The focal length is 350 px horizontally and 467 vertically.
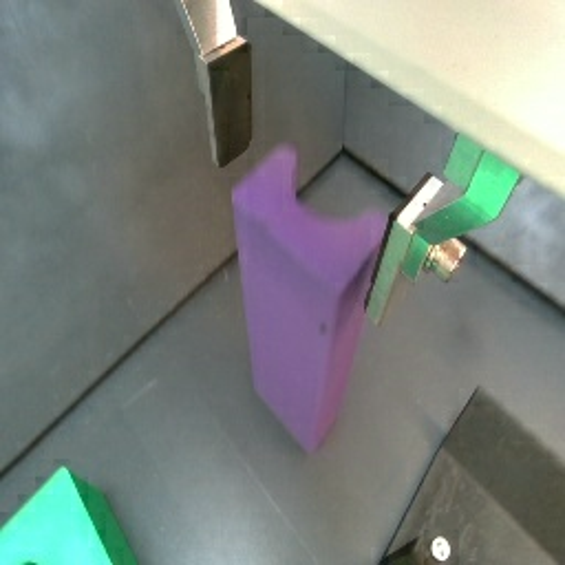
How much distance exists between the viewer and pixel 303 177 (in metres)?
0.36

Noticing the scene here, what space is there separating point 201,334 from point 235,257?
6.7cm

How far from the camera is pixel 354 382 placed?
27.0 cm

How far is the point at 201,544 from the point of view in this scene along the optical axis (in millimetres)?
221

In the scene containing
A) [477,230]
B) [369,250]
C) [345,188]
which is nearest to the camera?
[369,250]

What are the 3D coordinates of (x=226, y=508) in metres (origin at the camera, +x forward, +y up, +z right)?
(0.231, -0.113, -0.033)

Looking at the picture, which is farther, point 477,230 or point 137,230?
point 477,230

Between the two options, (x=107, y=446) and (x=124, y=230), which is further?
(x=124, y=230)

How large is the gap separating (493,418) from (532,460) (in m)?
0.03

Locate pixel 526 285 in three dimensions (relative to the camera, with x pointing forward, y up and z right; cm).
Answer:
(30.2, -0.1, 22.1)

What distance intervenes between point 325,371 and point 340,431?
0.340 ft

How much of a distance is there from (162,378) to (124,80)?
17.8 cm

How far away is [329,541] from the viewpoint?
221 mm

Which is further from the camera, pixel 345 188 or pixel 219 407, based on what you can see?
pixel 345 188

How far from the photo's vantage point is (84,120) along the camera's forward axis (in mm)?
255

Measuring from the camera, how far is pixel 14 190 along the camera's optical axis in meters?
0.23

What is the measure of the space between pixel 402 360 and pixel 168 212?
212 mm

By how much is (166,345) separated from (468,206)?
247mm

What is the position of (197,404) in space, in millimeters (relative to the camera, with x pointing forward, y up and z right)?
(264, -69, -60)

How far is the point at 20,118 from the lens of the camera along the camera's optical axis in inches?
9.27

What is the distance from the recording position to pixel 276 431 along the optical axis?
254mm

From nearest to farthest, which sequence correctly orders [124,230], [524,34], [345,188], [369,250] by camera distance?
[524,34], [369,250], [124,230], [345,188]

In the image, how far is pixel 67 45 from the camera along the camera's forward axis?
0.25m
